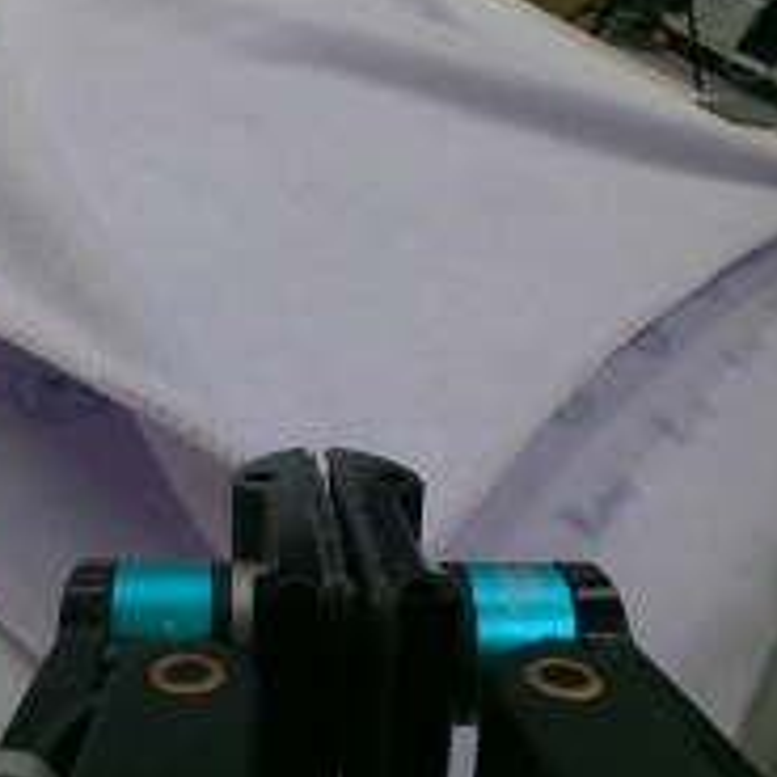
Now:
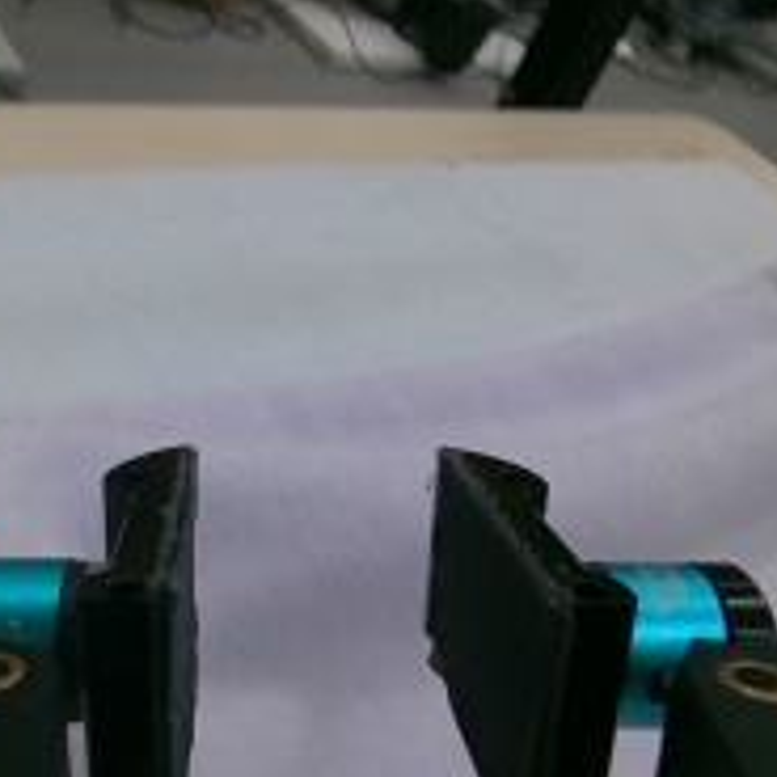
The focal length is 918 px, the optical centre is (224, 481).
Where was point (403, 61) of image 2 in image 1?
out of view
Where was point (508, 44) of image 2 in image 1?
out of view
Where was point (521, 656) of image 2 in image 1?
on the gripper
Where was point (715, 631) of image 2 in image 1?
on the gripper
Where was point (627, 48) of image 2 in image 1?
out of view
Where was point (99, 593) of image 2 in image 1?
on the gripper
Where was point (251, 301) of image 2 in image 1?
out of view
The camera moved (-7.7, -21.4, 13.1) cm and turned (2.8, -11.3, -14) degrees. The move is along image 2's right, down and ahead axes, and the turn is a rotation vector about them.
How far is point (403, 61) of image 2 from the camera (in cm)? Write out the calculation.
In image 1: out of view, so can't triangulate
Depth by eye ≈ 204.6 cm
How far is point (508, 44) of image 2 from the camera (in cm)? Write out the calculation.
In image 1: out of view, so can't triangulate
Depth by eye ≈ 229.5 cm
